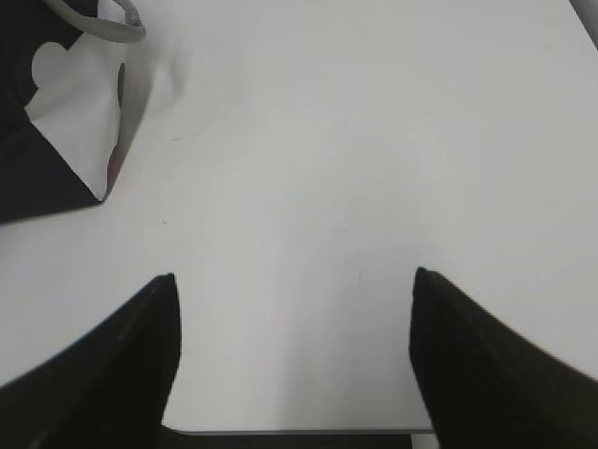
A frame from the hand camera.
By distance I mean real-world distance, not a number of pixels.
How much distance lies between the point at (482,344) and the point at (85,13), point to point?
429 mm.

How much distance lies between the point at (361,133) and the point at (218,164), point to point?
143 mm.

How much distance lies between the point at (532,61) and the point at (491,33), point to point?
60 mm.

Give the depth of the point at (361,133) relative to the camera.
460 mm.

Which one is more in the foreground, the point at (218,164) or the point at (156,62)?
The point at (218,164).

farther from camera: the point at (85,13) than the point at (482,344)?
Yep.

